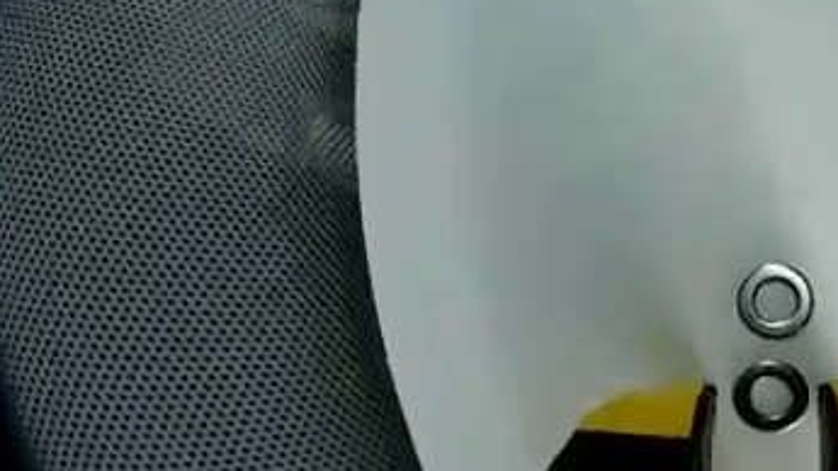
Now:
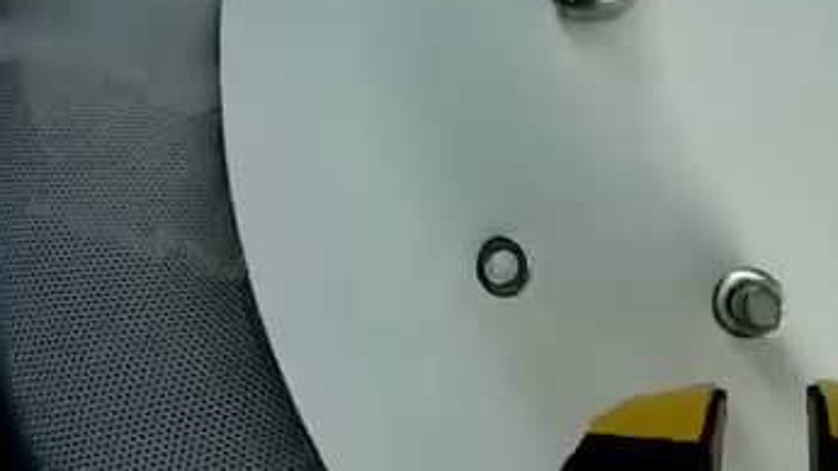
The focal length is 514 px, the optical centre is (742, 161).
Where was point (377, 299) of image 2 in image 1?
[574, 305]
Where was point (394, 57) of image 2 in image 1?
[647, 8]
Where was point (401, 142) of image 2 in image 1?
[649, 116]
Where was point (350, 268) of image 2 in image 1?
[538, 256]
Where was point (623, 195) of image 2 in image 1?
out of view
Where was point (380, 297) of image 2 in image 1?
[579, 303]
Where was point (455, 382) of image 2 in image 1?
hidden
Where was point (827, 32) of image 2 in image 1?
out of view
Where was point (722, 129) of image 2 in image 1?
out of view
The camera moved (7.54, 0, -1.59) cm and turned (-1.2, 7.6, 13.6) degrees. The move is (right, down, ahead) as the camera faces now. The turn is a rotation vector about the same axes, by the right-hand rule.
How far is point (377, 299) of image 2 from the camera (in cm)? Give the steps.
In image 1: (574, 305)
Lens distortion: too large to triangulate
Depth ≈ 14.2 cm
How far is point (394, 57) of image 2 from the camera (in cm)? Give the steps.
In image 1: (647, 8)
Lens distortion: too large to triangulate
Depth ≈ 16.5 cm
